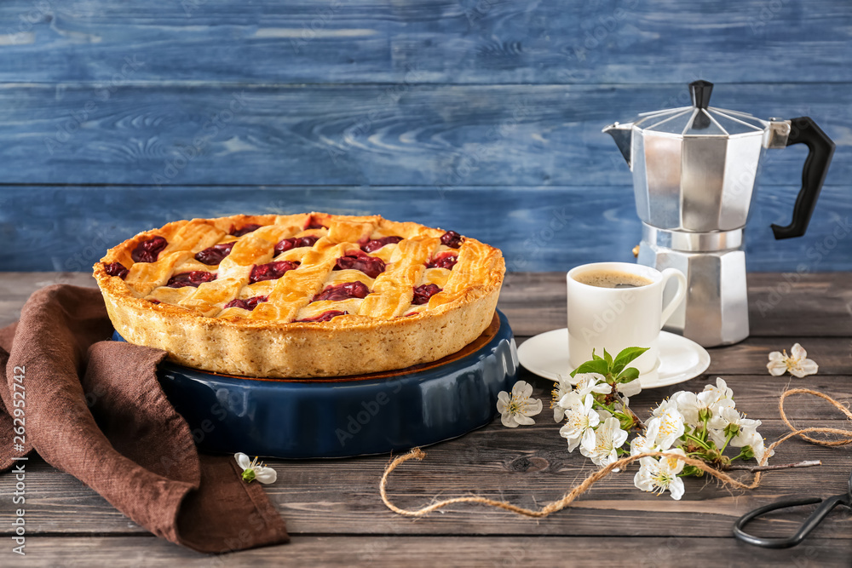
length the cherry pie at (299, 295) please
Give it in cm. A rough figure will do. 25 centimeters
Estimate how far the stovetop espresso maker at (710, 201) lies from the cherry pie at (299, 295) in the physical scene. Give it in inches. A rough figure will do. 12 inches
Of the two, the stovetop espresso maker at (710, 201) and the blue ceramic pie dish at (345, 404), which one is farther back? The stovetop espresso maker
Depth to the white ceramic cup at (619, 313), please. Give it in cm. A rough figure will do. 75 centimeters
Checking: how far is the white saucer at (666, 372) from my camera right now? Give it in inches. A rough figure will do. 31 inches
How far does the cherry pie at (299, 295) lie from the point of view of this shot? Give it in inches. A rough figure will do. 29 inches
